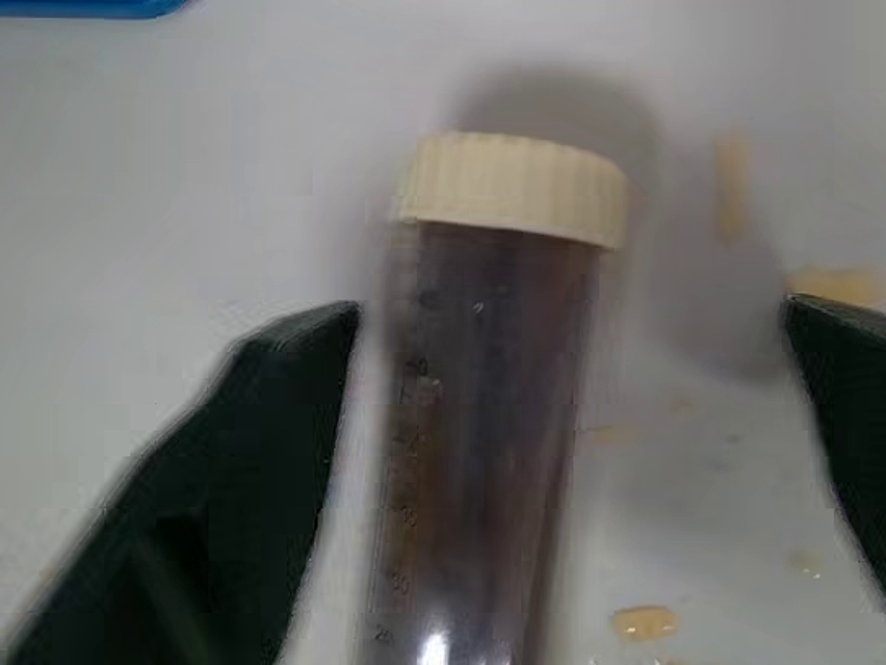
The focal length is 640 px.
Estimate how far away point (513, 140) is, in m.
0.09
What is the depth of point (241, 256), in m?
0.11
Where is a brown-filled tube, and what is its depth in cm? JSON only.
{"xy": [471, 453], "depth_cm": 8.7}
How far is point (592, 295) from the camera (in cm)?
9.4
